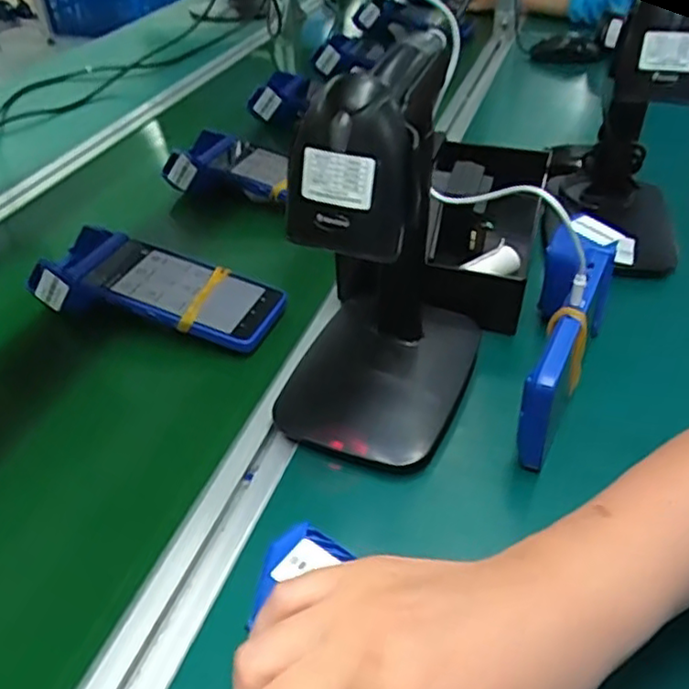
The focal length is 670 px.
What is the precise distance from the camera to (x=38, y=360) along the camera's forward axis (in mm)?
781

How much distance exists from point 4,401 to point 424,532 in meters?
0.572

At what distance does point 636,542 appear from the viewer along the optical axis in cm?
26.5

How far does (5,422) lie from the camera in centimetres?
79.8

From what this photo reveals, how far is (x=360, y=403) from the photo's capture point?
0.481 meters

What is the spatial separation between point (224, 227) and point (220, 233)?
12 mm

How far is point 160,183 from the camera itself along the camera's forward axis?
2.575ft

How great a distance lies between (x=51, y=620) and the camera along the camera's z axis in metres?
0.839

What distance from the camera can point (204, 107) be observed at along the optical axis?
1120 millimetres

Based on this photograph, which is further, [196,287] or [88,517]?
[88,517]

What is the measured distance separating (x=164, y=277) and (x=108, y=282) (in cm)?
4.7

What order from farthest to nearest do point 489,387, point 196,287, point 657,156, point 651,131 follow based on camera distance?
point 657,156 > point 651,131 > point 196,287 > point 489,387

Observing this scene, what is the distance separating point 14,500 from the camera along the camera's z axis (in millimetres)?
819

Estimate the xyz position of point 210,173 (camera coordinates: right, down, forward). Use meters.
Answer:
(-0.148, -0.189, 0.746)

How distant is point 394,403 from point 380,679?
28.6 centimetres

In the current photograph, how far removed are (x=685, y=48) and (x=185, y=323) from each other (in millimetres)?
457

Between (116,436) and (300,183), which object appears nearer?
(300,183)

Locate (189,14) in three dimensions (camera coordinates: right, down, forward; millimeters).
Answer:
(-337, -720, 1478)

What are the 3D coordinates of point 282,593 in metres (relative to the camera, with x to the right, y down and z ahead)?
(-0.023, 0.091, 0.244)

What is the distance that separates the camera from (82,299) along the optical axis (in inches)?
23.12

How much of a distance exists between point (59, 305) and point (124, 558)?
0.424 meters

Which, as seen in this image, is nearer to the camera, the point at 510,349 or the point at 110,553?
the point at 510,349

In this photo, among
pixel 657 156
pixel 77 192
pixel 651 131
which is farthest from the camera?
pixel 77 192
